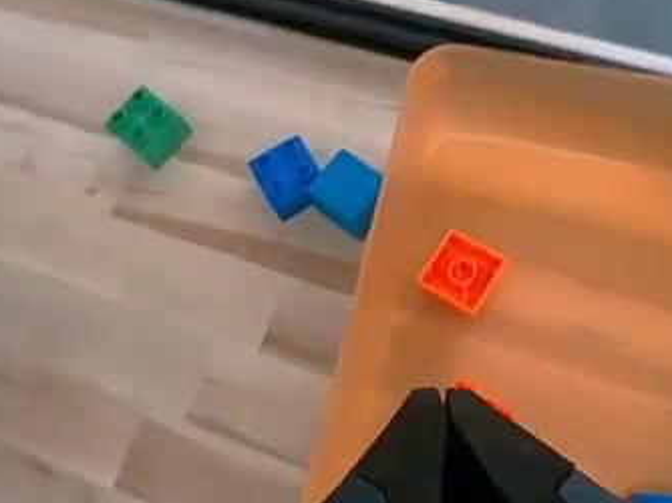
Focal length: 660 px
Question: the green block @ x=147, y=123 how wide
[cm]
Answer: About 3.6 cm across.

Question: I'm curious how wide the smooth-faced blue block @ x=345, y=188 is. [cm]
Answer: 3.3 cm or so.

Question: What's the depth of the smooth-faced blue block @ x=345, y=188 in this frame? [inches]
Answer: About 12.9 in.

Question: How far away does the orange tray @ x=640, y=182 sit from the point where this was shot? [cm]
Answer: Maybe 34.4 cm.

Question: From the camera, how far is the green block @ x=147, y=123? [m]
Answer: That's 0.360 m.

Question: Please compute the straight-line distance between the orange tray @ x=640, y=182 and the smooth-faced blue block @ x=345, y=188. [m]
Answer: Roughly 0.155 m.

